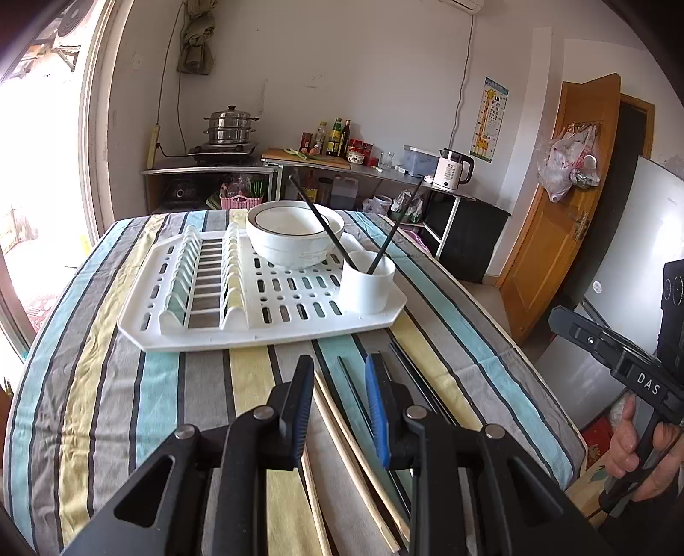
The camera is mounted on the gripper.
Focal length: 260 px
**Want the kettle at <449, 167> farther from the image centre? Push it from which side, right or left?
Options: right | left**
left

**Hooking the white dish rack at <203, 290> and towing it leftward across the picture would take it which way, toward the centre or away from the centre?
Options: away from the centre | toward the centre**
away from the centre

